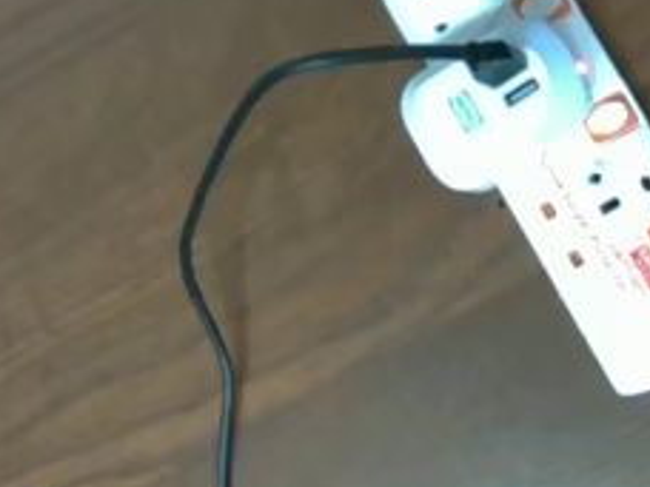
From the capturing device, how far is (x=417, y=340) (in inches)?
16.11

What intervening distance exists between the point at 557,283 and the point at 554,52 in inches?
3.63

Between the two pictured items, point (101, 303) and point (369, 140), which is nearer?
point (369, 140)

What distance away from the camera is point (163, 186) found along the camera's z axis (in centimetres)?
45.7

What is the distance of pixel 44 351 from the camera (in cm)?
47.9

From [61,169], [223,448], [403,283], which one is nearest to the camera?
[403,283]

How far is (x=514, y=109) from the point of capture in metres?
0.334

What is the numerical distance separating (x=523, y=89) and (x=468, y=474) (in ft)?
0.562

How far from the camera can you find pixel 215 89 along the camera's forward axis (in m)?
0.448

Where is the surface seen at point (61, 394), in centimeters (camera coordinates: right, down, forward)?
(-12.1, 7.2, 47.6)

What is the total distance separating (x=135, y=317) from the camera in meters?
0.461

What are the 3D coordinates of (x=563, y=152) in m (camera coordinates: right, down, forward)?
(0.095, -0.036, 0.358)

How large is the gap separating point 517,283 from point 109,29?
0.756 ft

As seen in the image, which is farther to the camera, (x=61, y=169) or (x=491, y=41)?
(x=61, y=169)

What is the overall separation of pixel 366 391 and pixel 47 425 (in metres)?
0.162

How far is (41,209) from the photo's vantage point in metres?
0.481

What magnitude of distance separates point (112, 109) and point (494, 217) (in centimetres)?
19.2

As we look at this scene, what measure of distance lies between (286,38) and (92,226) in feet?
0.426

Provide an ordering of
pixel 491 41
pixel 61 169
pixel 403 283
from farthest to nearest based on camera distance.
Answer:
pixel 61 169 > pixel 403 283 > pixel 491 41

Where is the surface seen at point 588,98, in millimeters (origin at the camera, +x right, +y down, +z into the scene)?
(99, -55, 336)

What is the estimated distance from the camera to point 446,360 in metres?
0.404

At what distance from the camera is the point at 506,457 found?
393mm

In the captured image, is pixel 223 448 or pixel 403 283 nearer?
pixel 403 283
